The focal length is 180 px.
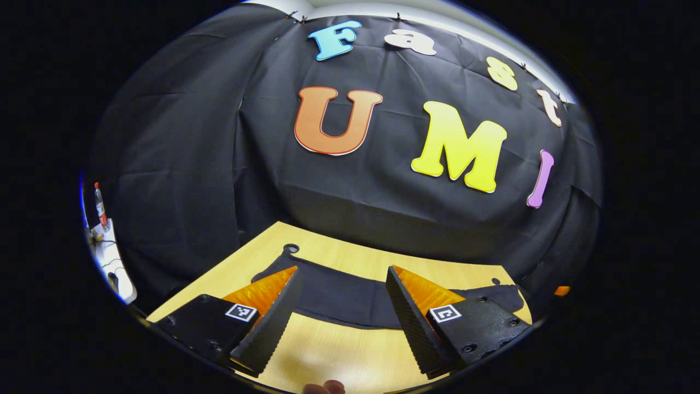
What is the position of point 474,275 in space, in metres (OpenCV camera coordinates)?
(0.515, 0.345, 0.519)

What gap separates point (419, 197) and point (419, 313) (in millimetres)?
512

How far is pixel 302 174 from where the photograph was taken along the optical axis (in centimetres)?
58.2

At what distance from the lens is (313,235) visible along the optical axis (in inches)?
24.68

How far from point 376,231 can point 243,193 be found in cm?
59.2

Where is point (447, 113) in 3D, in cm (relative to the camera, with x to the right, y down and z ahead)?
(32.2, -33.0, 43.9)

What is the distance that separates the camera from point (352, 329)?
27.0cm

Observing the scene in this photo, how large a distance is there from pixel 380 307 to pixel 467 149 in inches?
23.43

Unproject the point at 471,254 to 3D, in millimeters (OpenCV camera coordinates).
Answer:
(519, 256, 575)

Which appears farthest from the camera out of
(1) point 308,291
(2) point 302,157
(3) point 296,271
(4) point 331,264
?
(2) point 302,157

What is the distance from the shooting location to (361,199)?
1.850 feet

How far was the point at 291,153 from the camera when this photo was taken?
0.576m

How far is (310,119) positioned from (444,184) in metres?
0.519

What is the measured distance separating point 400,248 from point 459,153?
0.440m

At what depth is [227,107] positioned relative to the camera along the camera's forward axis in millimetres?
498

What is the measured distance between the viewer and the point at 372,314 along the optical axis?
317mm

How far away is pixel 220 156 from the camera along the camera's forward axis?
1.840 ft

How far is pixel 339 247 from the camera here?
0.585m

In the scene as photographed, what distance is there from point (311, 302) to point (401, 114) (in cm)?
64.5

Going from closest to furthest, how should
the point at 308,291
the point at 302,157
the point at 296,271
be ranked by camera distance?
the point at 296,271 → the point at 308,291 → the point at 302,157

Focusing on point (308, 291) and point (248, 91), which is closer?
point (308, 291)

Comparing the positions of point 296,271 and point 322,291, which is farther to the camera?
point 322,291

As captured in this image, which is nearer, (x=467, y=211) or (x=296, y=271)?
(x=296, y=271)
